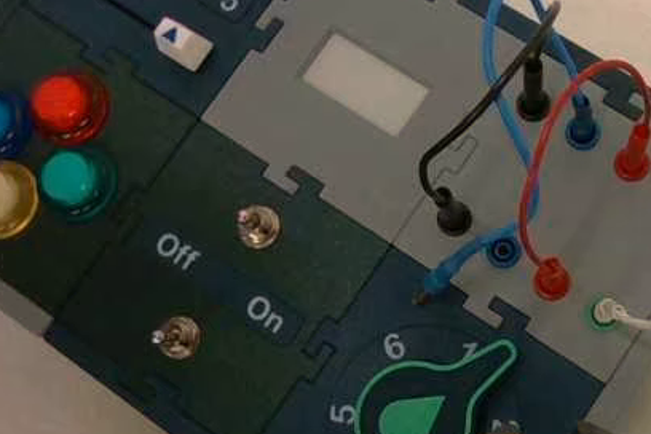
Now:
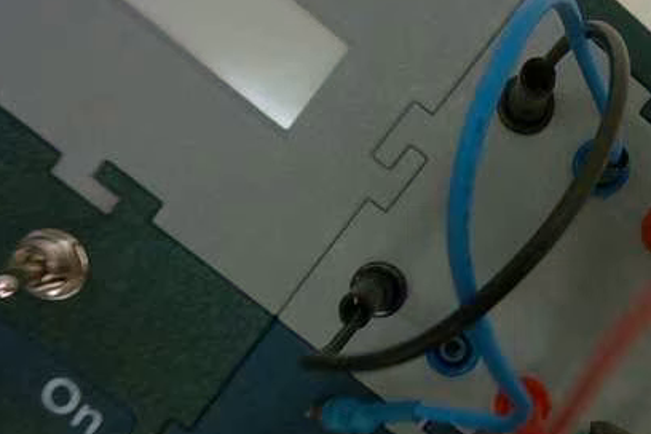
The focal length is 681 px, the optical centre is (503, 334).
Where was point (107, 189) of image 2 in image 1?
[293, 181]
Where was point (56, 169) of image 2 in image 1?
[265, 173]
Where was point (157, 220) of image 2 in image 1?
[321, 195]
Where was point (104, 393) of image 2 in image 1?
[284, 303]
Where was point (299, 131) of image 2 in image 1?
[403, 136]
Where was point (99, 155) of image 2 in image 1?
[289, 163]
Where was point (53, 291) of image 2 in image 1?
[258, 243]
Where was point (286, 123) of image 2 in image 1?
[395, 133]
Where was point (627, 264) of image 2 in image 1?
[608, 188]
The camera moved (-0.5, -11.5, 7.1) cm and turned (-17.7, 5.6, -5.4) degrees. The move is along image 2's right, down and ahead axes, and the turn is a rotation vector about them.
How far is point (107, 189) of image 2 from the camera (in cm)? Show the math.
In image 1: (293, 181)
Lens distortion: small
Corrected for the turn = (293, 181) rotated by (17.7, -5.6, 5.4) degrees = (211, -104)
Shift in y = -104 - 189 = -293 px
Pixels from centre = -104 - 334 = -438 px
Depth = (focal length · move down - pixels from centre · move ahead) / shift = (681 · (-11.5) - (-438) · 7.1) / (-293) = (-7831.5 - (-3109.8)) / (-293) = -4721.7 / (-293) = 16.1 cm
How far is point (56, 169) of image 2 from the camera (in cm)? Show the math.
In image 1: (265, 173)
Lens distortion: small
Corrected for the turn = (265, 173) rotated by (17.7, -5.6, 5.4) degrees = (176, -120)
Shift in y = -120 - 169 = -289 px
Pixels from centre = -120 - 334 = -454 px
Depth = (focal length · move down - pixels from centre · move ahead) / shift = (681 · (-11.5) - (-454) · 7.1) / (-289) = (-7831.5 - (-3223.4)) / (-289) = -4608.1 / (-289) = 15.9 cm
